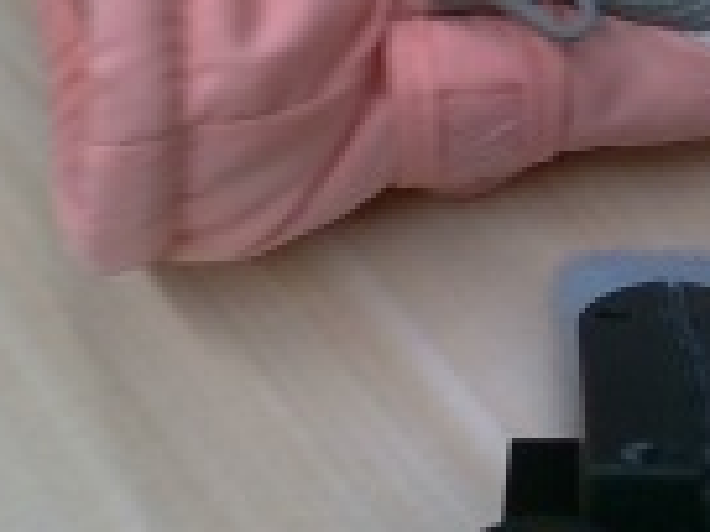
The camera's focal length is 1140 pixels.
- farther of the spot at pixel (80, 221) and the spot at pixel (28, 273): The spot at pixel (28, 273)
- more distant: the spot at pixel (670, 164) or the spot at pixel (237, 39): The spot at pixel (670, 164)
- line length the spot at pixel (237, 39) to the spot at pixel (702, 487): 7.7 cm
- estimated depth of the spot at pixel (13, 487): 15.5 cm
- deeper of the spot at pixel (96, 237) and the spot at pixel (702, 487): The spot at pixel (96, 237)
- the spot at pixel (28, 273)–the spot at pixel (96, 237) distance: 3.6 cm
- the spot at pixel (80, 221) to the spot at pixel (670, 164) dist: 8.1 cm
